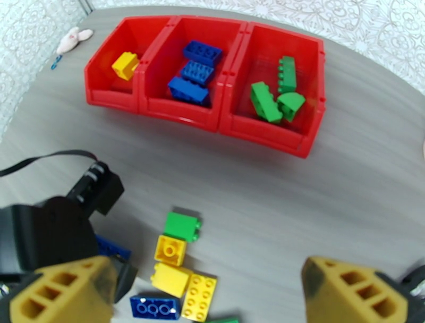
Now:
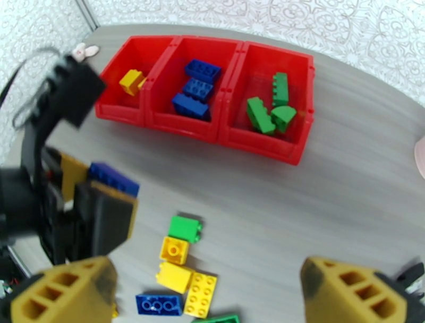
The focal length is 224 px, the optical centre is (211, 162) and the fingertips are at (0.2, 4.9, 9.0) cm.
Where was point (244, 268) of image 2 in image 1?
[245, 269]
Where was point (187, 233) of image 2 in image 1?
[184, 231]
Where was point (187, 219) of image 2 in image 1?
[184, 216]
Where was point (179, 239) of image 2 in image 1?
[176, 239]
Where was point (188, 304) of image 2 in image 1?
[185, 308]
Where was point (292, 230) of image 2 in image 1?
[297, 228]
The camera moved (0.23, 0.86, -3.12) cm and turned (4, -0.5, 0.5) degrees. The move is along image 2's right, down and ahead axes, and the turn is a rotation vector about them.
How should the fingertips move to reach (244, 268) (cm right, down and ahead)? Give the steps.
Same point in image 1: (245, 269)
Lens distortion: small
Corrected for the turn = (245, 269) rotated by (-4, 0.5, -0.5) degrees = (249, 289)
Shift in y = 289 - 268 = 21 px
Pixels from centre = 289 - 162 = 127 px
Depth = (focal length * move down - pixels from centre * move ahead) / shift = (224 * 0.86 - 127 * (-3.12)) / 21 = (192.64 - (-396.24)) / 21 = 588.88 / 21 = 28.0 cm
Right of the camera ~ 4.6 cm
Down from the camera ~ 14.5 cm
From the fingertips = (right, down, depth) - fingertips = (4.6, 14.5, 28.0) - (0.2, 4.9, 9.0) = (4.4, 9.6, 19.0) cm
Between the fingers? no
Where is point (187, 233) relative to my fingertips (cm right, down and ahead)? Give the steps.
Same point in image 1: (184, 231)
Lens distortion: small
Corrected for the turn = (184, 231) rotated by (-4, 0.5, -0.5) degrees = (186, 249)
Shift in y = 249 - 233 = 16 px
Pixels from centre = 249 - 162 = 87 px
Depth = (focal length * move down - pixels from centre * move ahead) / shift = (224 * 0.86 - 87 * (-3.12)) / 16 = (192.64 - (-271.44)) / 16 = 464.08 / 16 = 29.0 cm
Right of the camera ~ -3.2 cm
Down from the camera ~ 9.5 cm
From the fingertips = (right, down, depth) - fingertips = (-3.2, 9.5, 29.0) - (0.2, 4.9, 9.0) = (-3.4, 4.6, 20.0) cm
Between the fingers? no
